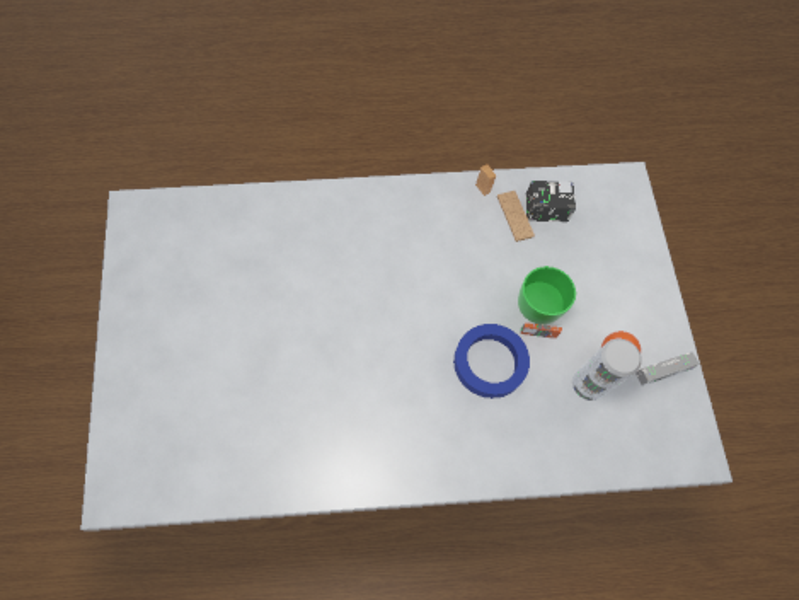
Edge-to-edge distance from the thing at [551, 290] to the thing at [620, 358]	78 mm
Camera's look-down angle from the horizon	66°
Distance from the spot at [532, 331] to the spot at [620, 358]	163 mm
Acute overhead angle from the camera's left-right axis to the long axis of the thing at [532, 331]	7°
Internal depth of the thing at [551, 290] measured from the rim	44 mm
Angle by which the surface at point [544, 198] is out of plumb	88°
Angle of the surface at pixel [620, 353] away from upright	90°
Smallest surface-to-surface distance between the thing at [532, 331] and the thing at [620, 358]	57 mm
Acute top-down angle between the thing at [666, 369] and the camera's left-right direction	20°
